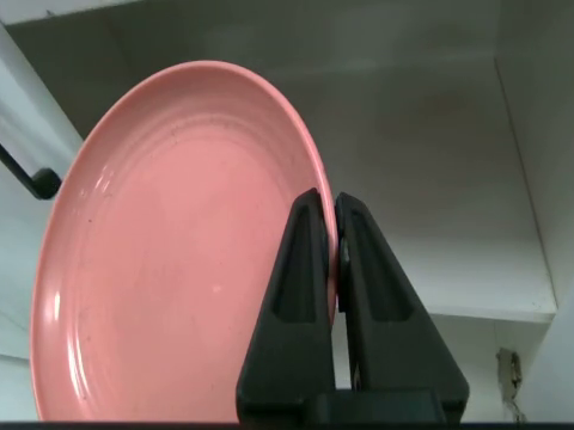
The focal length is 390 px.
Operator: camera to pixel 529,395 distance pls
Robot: 39 centimeters
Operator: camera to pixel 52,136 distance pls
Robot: 29 centimeters
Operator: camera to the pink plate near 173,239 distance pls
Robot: 17 centimeters
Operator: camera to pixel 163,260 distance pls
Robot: 17 centimeters
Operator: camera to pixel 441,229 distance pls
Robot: 40 centimeters
